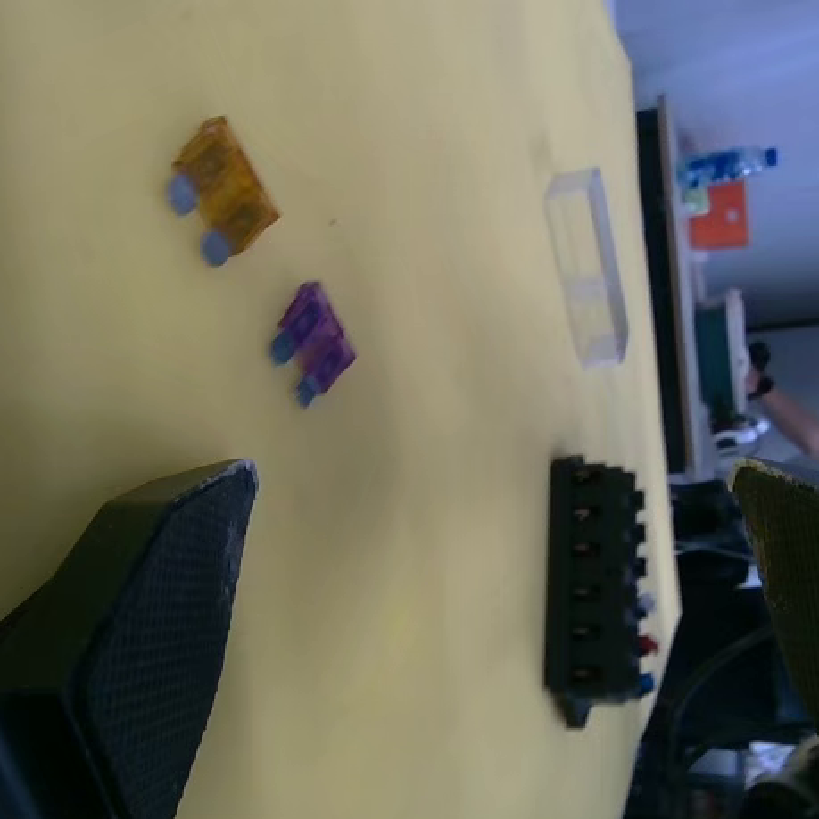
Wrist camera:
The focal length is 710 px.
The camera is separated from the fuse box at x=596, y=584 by 270 millimetres.
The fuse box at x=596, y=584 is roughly 35 millimetres across.
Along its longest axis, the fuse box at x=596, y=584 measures 93 millimetres.
